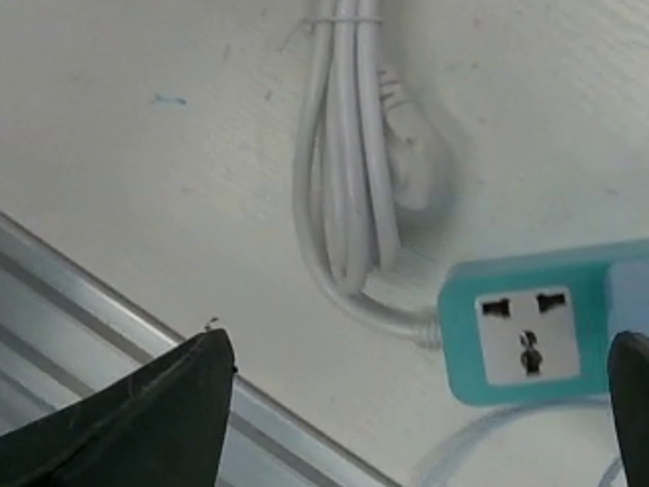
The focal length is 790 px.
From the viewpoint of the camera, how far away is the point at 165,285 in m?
0.34

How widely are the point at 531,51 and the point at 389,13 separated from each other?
0.183ft

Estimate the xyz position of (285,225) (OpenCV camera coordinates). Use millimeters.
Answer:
(-15, -7, 323)

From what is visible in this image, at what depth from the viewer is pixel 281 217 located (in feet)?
1.06

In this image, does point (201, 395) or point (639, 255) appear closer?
point (201, 395)

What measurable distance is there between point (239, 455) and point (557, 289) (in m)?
0.16

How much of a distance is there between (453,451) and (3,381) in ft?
0.66

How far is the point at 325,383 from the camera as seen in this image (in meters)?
0.33

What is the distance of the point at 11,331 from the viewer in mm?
361

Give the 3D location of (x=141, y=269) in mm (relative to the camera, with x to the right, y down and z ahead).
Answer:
(-76, 11, 344)

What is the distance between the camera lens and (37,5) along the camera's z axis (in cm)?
33.9

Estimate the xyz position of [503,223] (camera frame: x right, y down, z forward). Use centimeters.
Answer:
(6.9, -0.8, 29.9)

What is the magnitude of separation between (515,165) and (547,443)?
0.11 metres

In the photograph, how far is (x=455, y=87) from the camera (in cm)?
29.7

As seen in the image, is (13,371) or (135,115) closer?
(135,115)

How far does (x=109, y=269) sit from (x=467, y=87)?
169mm

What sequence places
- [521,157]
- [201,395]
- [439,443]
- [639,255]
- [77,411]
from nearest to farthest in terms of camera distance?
[77,411], [201,395], [639,255], [521,157], [439,443]

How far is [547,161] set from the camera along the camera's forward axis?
29.1cm

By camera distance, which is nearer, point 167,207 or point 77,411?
point 77,411

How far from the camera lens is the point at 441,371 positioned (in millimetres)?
314

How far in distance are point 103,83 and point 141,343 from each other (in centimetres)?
10.9

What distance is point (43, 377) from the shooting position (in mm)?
360

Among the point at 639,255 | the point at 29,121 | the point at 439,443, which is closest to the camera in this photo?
the point at 639,255
